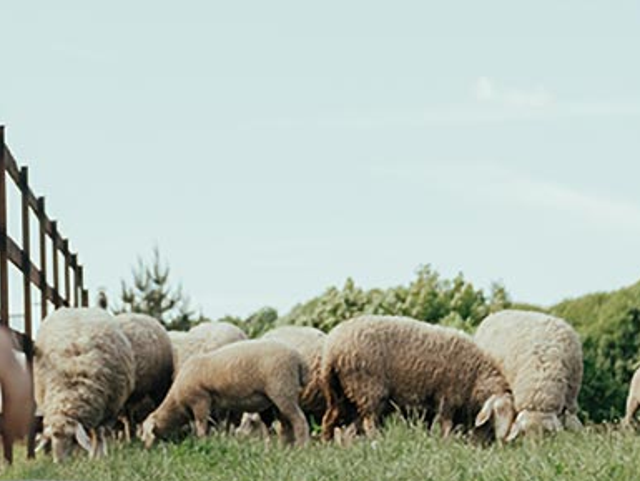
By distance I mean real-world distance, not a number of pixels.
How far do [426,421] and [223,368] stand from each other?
7.34 ft

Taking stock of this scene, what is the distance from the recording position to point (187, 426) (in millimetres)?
11556

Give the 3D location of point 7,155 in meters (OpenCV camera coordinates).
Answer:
(-2.48, -0.68, 9.77)

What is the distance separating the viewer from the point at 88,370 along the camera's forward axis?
9.37 m

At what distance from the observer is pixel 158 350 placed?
12021mm

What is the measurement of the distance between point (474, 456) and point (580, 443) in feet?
5.31

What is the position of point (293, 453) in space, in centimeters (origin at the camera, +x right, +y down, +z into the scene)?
(-16, 123, 728)

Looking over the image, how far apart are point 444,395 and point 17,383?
986 centimetres

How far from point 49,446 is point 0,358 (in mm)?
8027

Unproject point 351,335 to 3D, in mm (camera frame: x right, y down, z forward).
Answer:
(282, 872, 11631)

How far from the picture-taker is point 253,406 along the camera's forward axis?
11313mm

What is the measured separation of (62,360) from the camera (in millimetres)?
9431

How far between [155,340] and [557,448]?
544 cm

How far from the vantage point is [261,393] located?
11.1 metres

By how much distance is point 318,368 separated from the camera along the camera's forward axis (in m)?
12.5

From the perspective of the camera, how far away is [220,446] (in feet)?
27.2

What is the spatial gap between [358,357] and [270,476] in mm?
5934

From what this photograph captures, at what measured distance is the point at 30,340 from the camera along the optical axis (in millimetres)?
9771

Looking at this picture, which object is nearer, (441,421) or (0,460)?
(0,460)
